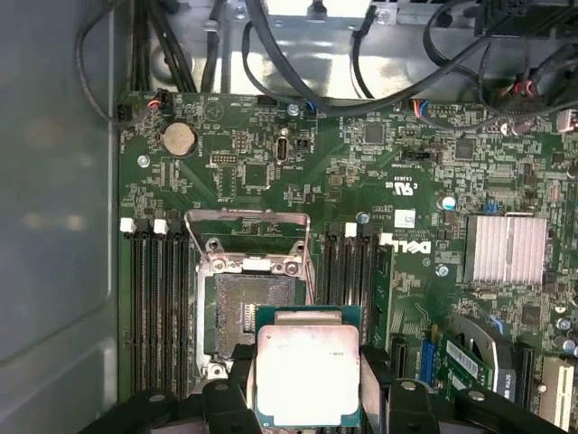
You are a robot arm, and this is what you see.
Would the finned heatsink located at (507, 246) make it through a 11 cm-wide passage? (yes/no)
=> Yes
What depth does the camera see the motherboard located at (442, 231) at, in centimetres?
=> 23 cm
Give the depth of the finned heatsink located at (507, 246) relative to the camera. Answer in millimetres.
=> 224 mm
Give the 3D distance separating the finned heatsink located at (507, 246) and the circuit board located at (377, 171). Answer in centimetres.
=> 9 cm
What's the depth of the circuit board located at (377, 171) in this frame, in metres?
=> 0.23 m
